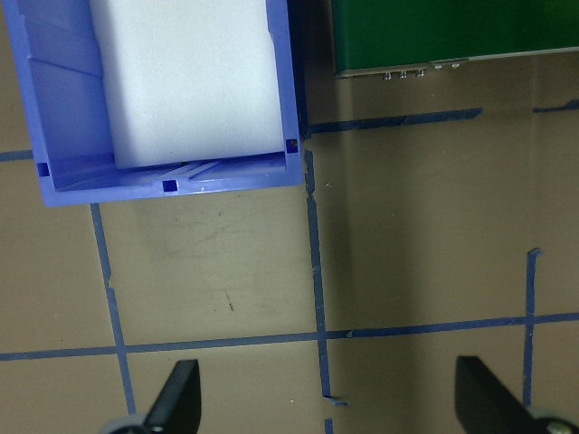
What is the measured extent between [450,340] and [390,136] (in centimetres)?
24.6

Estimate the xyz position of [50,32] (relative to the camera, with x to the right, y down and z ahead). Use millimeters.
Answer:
(-190, -145, 325)

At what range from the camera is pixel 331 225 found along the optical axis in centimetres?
46.2

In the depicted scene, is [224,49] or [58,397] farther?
[58,397]

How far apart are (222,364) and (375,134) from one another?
0.323 meters

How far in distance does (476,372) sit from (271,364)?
40.3 centimetres

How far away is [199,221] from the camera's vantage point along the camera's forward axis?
466 mm

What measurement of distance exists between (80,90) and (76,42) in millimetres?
41

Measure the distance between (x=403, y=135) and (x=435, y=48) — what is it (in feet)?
0.337

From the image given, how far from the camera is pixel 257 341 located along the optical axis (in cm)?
49.6

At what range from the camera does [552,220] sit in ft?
1.480

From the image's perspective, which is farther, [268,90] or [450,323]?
[450,323]

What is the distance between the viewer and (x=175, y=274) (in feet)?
1.578

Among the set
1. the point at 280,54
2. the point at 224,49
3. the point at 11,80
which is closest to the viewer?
the point at 280,54

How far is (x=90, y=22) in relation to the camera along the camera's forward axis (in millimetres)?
390

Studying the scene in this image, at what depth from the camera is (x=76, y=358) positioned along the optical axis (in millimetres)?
509

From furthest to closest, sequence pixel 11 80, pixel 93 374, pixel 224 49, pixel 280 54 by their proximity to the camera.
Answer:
pixel 93 374 > pixel 11 80 > pixel 224 49 > pixel 280 54

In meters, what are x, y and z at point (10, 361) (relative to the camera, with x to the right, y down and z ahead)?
(-0.349, 0.177, 0.514)

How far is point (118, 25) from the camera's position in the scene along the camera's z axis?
0.393m

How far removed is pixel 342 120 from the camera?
0.437m

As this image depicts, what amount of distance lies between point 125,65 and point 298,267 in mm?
271

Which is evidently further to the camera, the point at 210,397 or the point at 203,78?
the point at 210,397

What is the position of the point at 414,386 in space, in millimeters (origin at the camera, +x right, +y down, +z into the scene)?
(145, 202, 500)
